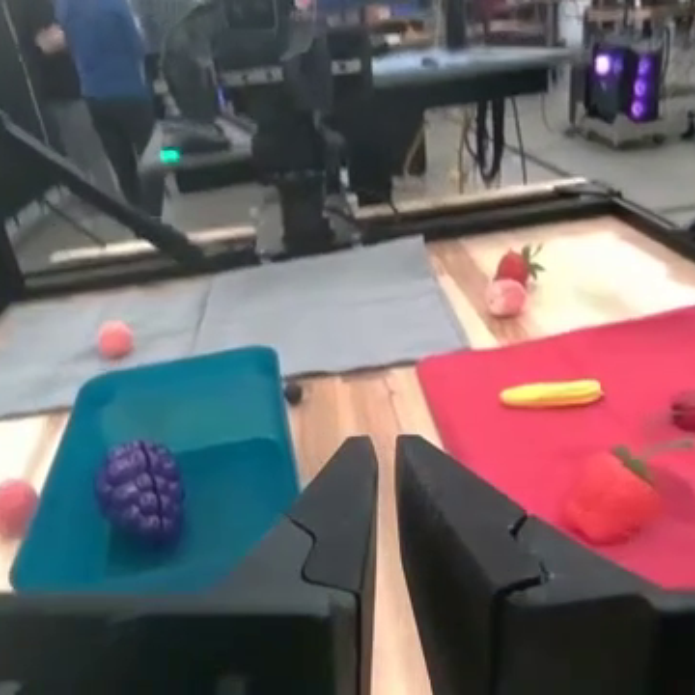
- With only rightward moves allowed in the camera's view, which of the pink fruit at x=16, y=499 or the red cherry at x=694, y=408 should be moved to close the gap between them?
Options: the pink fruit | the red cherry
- the pink fruit
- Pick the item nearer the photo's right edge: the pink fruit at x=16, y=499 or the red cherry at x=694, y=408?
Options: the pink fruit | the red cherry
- the red cherry
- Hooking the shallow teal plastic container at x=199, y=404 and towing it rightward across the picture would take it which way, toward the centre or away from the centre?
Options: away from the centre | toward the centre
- toward the centre
